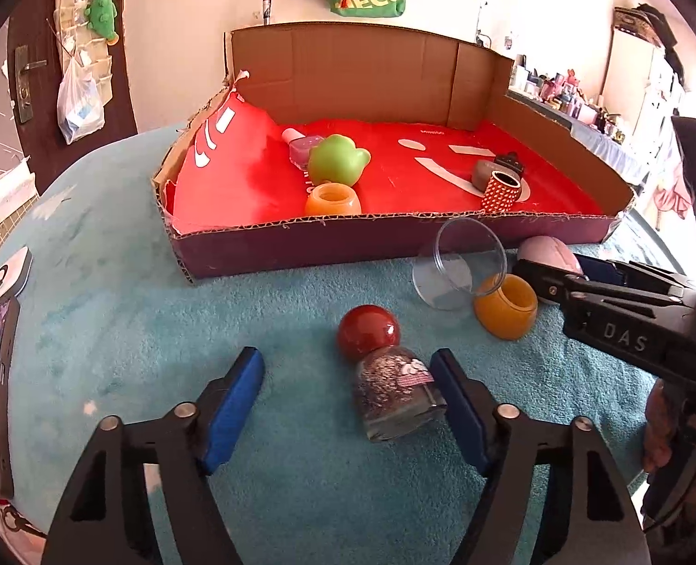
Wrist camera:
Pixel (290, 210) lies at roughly 184 millimetres from the camera.
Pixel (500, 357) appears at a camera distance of 125 millimetres.
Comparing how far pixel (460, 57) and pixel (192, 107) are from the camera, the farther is pixel (192, 107).
